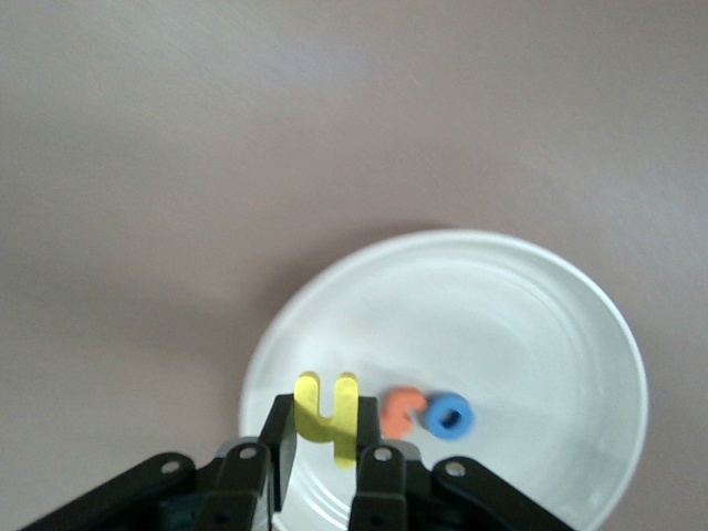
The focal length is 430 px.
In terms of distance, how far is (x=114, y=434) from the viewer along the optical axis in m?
0.24

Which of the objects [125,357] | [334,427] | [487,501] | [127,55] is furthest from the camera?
[125,357]

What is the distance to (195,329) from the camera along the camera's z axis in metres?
0.22

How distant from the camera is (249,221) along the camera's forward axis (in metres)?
0.21

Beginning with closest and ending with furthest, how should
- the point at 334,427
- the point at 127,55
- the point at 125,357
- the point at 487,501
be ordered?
the point at 487,501 < the point at 334,427 < the point at 127,55 < the point at 125,357

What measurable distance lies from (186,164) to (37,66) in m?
0.08

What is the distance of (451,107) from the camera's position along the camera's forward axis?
0.21 metres

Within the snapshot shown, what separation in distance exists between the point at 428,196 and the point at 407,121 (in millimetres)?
38

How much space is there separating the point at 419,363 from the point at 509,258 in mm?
71

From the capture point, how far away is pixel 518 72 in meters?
0.20

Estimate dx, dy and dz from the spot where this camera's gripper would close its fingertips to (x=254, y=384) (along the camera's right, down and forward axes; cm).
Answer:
(-3.8, -0.4, 4.0)

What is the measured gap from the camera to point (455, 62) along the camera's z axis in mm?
202

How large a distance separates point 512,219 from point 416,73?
0.282 feet

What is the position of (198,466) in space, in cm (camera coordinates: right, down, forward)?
(-8.9, 11.3, 24.0)

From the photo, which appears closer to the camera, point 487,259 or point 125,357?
point 487,259

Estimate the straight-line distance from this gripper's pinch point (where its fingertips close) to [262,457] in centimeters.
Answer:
5.0

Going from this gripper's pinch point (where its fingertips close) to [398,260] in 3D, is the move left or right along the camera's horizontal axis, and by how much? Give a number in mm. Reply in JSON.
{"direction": "right", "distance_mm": 31}

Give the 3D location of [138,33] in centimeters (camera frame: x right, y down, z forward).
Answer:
(-10.1, -10.8, 19.6)

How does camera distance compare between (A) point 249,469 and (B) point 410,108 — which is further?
(B) point 410,108

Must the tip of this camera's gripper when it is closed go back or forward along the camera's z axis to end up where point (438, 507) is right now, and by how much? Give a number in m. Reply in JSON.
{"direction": "back", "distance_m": 0.059}

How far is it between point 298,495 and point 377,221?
15.1 centimetres

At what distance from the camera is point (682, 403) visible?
24.0cm

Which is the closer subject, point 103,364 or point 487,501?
point 487,501

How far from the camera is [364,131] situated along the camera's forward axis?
207 millimetres

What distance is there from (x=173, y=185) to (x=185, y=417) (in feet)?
0.41

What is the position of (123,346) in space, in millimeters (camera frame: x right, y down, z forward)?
(-124, 42, 225)

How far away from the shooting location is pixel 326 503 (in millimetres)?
233
